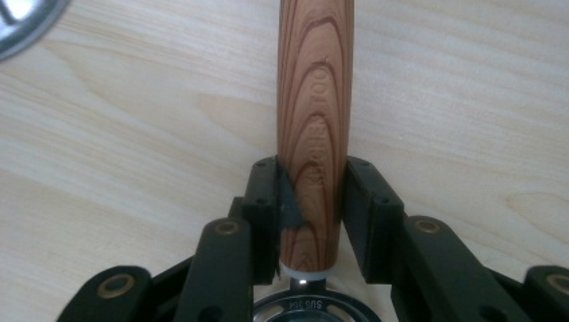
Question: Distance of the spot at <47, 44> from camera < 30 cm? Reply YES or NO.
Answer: YES

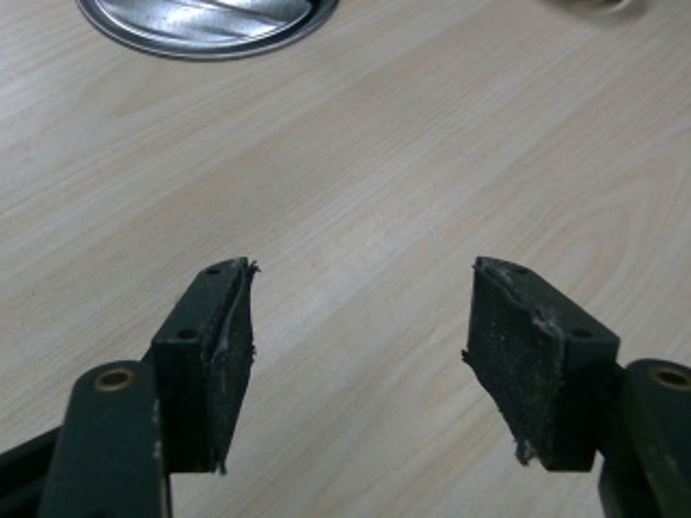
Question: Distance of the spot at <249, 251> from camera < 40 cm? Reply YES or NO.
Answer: YES

